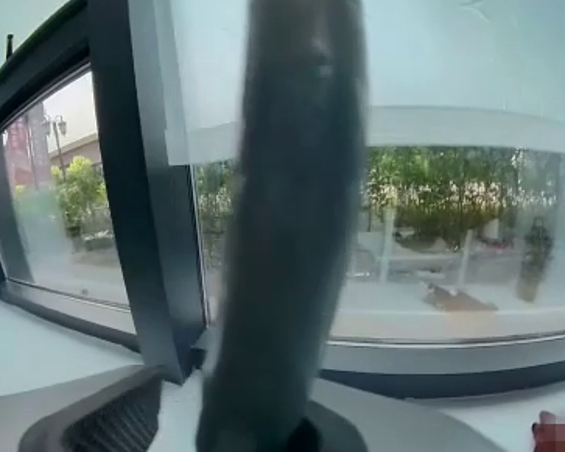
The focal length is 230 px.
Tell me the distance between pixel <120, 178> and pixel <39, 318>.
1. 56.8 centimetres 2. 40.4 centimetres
1

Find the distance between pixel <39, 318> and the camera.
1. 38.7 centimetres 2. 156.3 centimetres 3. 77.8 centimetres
1

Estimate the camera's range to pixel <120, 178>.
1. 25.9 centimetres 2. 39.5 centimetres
1

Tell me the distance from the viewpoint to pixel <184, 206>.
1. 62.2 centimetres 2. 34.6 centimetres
2

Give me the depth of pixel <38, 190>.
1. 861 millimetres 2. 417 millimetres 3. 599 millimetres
2

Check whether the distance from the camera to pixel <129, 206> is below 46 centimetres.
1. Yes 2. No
1

